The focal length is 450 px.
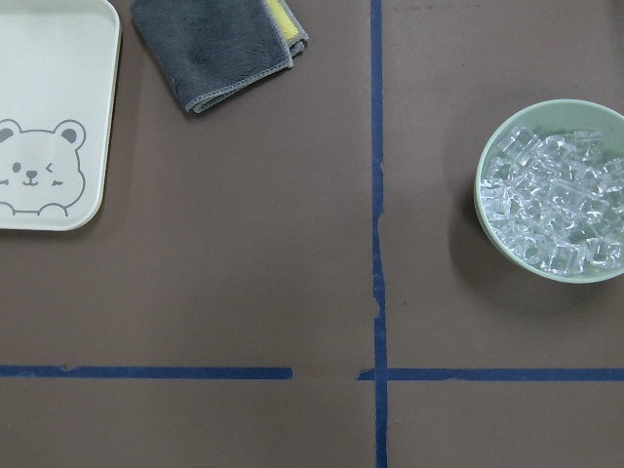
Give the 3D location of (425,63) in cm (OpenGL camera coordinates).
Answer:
(10.1, 15.1, -40.4)

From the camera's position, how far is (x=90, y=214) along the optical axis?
0.394 metres

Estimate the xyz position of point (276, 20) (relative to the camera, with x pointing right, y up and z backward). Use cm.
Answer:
(-3.3, 19.1, -40.7)

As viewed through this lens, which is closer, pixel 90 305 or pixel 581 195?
pixel 581 195

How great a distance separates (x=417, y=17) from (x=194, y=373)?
0.372m

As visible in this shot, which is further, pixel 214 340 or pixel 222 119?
pixel 222 119

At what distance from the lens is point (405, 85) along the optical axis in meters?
0.403

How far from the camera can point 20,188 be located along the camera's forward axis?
1.338 ft

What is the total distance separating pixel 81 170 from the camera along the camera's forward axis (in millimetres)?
406

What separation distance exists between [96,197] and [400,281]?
0.275 metres

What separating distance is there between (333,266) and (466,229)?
0.116m

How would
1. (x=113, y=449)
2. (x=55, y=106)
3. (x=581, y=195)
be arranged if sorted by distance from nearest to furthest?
(x=581, y=195), (x=113, y=449), (x=55, y=106)

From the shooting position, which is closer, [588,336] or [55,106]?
[588,336]

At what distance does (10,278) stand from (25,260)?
20mm

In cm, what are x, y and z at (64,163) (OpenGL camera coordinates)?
(-22.5, 6.3, -40.8)

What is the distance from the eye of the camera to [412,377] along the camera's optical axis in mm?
366

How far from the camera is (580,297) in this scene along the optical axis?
36.7cm

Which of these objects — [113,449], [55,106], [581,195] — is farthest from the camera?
[55,106]

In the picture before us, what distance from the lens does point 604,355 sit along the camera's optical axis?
35.9 cm

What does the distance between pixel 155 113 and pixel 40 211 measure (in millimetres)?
135

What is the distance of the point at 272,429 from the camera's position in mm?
367

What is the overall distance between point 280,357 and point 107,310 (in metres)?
0.155

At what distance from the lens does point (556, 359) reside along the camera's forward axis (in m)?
0.361
